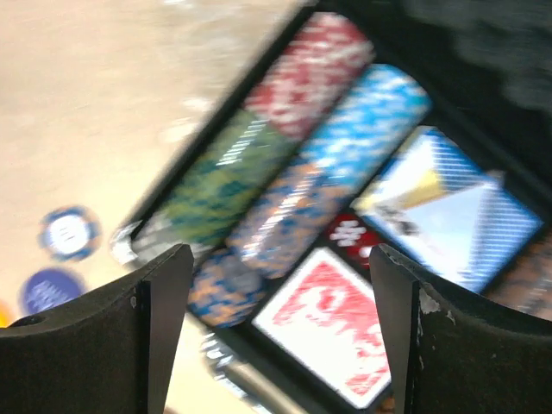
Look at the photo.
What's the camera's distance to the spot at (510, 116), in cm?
20.3 centimeters
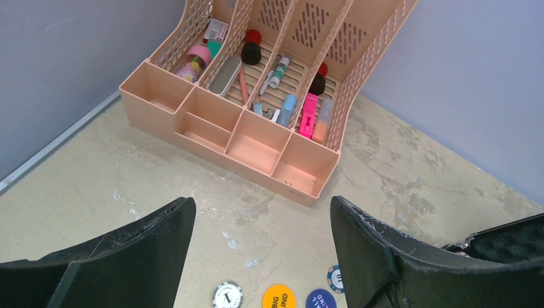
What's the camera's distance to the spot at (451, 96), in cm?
55.5 centimeters
